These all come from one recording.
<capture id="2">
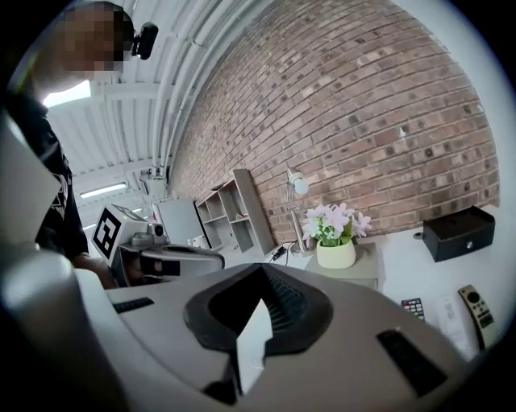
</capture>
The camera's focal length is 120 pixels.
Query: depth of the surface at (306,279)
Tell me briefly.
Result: 2.8 inches from the camera.
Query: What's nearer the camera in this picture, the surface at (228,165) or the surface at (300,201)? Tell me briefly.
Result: That's the surface at (300,201).
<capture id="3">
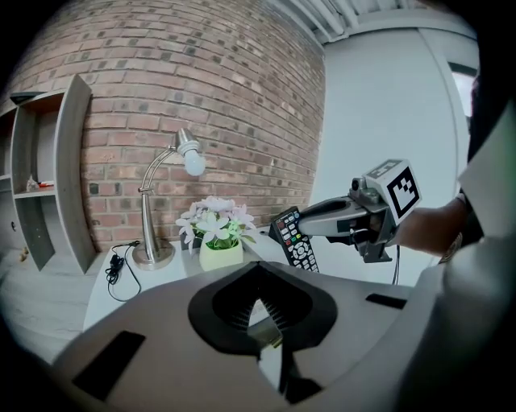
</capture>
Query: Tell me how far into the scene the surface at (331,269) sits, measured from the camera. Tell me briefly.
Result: Estimated at 17.2 inches.
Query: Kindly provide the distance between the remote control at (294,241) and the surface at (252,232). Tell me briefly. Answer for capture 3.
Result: Close to 20.3 inches.
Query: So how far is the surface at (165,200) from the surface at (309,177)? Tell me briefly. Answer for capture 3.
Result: I get 38.5 inches.
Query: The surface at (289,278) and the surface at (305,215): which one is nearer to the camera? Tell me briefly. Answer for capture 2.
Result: That's the surface at (289,278).
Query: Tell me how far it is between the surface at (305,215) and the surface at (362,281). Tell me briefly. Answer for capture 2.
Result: roughly 17.7 inches
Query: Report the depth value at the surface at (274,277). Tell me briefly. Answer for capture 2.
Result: Estimated at 3.2 inches.
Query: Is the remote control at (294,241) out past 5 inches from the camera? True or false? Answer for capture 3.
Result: true
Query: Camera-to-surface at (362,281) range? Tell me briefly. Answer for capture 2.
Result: Roughly 9.4 inches.
